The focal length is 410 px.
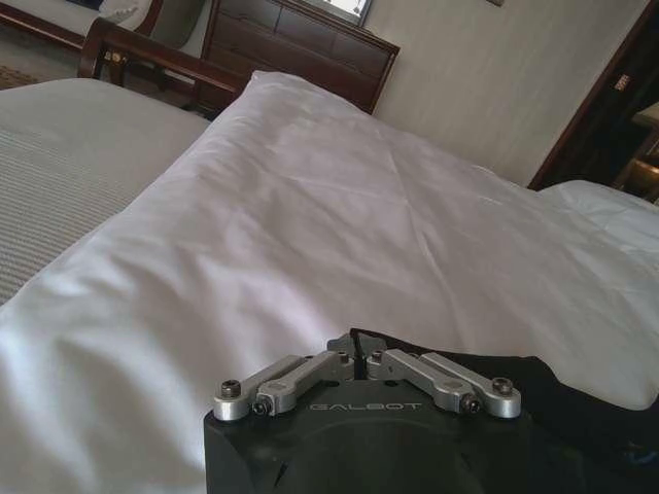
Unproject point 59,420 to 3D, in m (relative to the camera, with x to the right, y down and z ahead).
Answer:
(-0.115, 0.071, 0.169)

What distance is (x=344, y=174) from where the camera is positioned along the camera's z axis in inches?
24.34

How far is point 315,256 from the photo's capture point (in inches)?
14.44

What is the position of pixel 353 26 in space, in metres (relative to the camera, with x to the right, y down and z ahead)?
(0.137, -1.398, 2.485)

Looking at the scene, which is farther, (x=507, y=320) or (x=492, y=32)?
(x=492, y=32)

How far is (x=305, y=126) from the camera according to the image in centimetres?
82.2

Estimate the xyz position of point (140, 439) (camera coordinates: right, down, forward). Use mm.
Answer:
(-84, 82, 177)

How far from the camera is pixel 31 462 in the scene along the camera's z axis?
0.501 feet

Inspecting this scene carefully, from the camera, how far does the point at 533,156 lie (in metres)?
3.35

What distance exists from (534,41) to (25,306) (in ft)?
11.65

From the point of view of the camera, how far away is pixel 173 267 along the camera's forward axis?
0.935 ft

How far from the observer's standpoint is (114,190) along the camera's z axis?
674mm

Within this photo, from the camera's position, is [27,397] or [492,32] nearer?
[27,397]

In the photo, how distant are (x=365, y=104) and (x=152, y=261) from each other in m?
2.63

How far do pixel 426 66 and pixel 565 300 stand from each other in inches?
114.38

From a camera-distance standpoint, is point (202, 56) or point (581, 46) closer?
point (202, 56)

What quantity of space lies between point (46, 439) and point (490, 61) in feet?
11.37

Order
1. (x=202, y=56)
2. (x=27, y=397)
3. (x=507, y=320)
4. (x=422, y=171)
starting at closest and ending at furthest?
(x=27, y=397), (x=507, y=320), (x=422, y=171), (x=202, y=56)

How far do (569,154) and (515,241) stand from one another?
3102mm

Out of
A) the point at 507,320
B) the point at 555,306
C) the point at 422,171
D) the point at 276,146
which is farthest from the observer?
the point at 422,171

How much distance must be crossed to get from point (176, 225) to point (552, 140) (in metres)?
3.63

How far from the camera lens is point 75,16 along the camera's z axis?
86.40 inches

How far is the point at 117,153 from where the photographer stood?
78.8 cm
